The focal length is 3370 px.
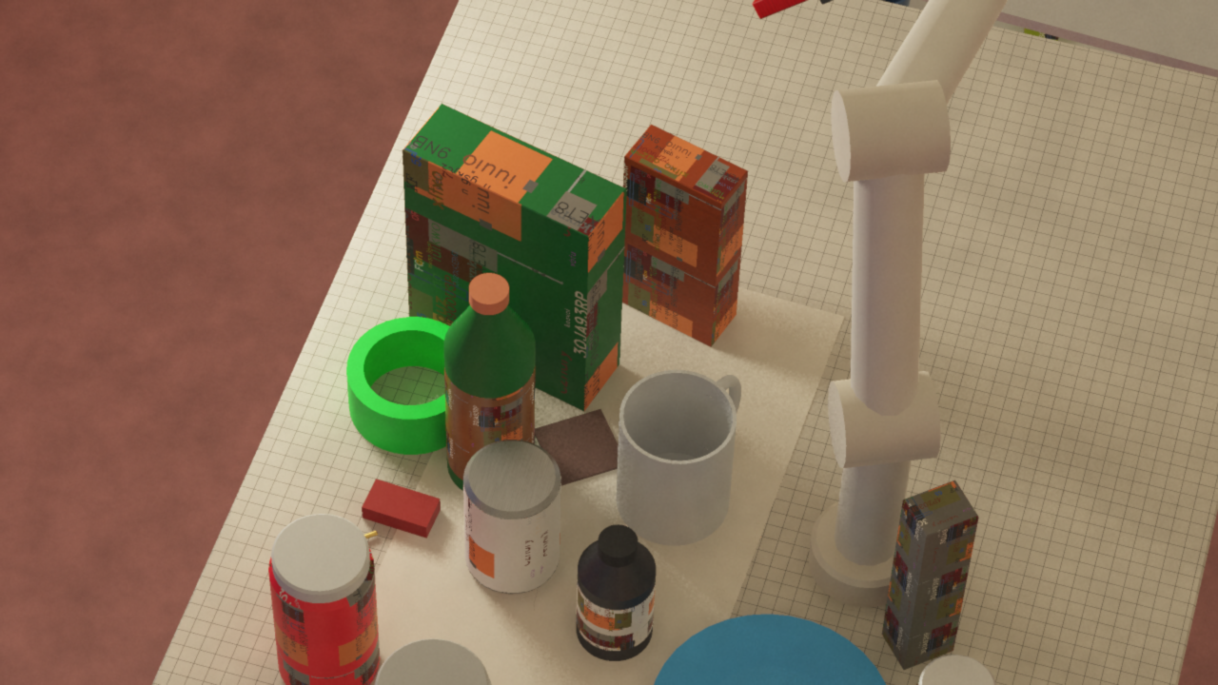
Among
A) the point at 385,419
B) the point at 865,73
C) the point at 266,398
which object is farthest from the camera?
the point at 266,398

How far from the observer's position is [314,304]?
12.783ft

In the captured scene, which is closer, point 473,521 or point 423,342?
point 473,521

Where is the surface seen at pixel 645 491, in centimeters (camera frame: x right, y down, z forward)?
(2.8, 11.5, 260.4)

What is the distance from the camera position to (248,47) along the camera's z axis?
414.1cm

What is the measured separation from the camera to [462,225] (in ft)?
8.637

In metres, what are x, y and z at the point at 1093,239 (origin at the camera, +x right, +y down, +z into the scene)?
(0.411, -0.087, 2.853)

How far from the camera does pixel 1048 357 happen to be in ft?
9.104

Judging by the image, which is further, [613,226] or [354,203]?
[354,203]

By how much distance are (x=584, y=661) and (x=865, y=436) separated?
297mm

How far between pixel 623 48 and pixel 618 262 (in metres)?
0.387

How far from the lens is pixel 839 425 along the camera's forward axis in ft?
8.131

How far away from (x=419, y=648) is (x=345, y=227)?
1.599m

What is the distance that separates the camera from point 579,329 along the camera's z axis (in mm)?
2649

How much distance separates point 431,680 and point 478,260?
398 mm

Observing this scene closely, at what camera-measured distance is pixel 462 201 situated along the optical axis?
2609mm

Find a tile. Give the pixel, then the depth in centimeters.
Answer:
(579, 445), 270.5 centimeters

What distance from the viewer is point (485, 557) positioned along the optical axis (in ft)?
8.483

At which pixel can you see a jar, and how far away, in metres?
[324,603], 2.449 metres
